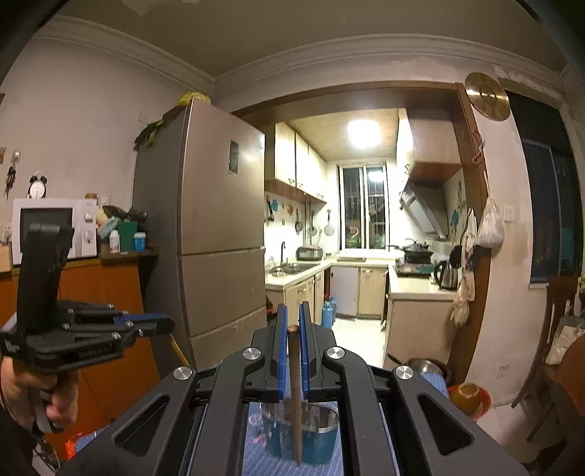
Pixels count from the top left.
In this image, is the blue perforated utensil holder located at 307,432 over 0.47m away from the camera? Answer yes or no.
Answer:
No
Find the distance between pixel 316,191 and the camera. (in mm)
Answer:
I'd say 2850mm.
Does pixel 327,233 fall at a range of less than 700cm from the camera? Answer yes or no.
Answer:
Yes
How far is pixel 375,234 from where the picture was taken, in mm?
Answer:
It's about 3295mm away.
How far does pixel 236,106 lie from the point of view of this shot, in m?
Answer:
I'd say 1.457m.
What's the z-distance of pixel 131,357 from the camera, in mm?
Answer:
Somewhere near 757mm.
